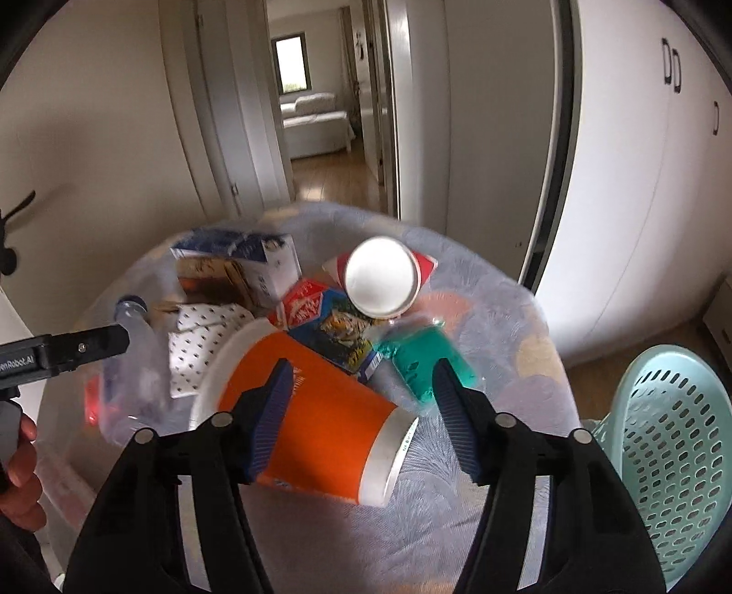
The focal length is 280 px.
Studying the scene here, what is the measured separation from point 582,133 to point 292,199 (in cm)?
223.9

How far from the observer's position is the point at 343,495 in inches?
4.14

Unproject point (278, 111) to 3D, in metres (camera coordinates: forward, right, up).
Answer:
(1.853, -0.706, 1.501)

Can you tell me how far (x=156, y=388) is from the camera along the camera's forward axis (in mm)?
183

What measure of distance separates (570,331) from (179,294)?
888 mm

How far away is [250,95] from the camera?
5.090 feet

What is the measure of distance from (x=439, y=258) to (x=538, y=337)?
0.119m

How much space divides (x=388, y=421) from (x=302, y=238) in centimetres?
24.0

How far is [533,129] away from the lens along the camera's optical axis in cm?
37.9

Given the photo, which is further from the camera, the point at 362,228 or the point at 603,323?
the point at 603,323

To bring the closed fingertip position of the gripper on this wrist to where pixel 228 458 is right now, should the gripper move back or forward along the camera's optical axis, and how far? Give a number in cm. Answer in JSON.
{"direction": "back", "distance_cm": 6.6}

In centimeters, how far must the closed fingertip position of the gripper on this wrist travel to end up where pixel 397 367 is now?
4.7

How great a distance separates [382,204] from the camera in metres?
2.067

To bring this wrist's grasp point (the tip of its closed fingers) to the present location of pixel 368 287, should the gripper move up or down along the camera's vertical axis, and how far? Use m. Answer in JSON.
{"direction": "up", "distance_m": 0.042}

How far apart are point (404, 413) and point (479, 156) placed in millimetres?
736

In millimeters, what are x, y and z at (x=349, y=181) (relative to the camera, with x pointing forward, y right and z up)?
(2511, -153, 1091)

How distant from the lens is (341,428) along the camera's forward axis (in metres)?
0.111

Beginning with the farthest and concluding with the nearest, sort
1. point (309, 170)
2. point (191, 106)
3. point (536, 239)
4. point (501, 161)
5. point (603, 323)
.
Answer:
point (309, 170) > point (191, 106) > point (603, 323) > point (501, 161) > point (536, 239)

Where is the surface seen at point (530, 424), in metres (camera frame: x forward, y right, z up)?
(0.143, 0.104, -0.081)

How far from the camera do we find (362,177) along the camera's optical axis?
100.12 inches

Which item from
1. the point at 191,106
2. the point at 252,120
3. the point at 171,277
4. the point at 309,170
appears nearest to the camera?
the point at 171,277

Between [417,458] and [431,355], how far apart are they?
64 mm

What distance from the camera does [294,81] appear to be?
369.3 cm

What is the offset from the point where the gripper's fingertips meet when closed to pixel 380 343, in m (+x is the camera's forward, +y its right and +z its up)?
(0.051, 0.009, 0.006)

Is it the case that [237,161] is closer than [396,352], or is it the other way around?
[396,352]

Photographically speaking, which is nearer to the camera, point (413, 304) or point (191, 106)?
point (413, 304)

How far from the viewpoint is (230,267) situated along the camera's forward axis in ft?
0.678
